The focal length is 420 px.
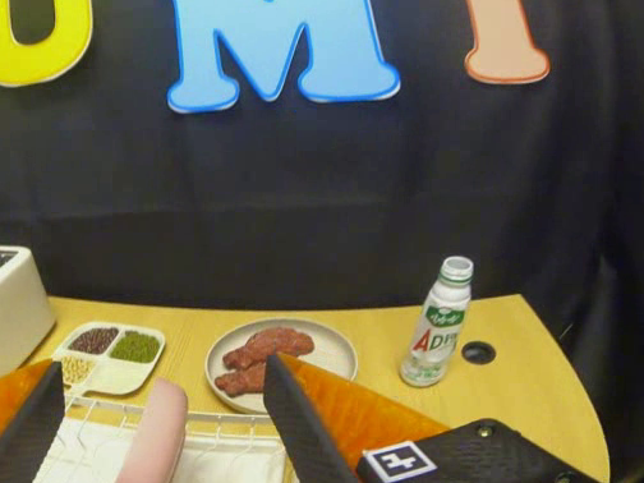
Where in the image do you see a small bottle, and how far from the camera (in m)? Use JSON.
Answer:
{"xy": [436, 321], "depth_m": 0.470}

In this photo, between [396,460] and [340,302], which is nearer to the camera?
[396,460]

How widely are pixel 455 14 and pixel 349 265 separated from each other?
510 mm

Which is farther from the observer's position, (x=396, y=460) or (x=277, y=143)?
(x=277, y=143)

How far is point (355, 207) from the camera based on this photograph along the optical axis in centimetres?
68.8

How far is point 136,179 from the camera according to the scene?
645mm

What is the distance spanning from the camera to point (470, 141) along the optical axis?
0.650m

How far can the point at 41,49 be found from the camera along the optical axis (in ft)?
1.720

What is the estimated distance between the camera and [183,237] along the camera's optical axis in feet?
2.274

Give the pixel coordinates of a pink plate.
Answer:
(138,475)

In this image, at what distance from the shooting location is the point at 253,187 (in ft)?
2.184

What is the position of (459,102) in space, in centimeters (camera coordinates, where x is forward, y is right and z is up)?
(62.3, 23.9, 23.8)

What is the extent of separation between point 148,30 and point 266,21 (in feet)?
0.632

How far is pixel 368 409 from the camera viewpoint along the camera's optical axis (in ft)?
0.384

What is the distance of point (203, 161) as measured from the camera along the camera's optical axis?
2.113ft

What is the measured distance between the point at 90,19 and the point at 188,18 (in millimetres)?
175

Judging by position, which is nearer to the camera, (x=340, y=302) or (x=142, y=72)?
(x=142, y=72)

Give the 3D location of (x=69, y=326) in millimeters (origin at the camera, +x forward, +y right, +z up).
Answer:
(604, -411, -179)

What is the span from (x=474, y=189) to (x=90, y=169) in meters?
0.667
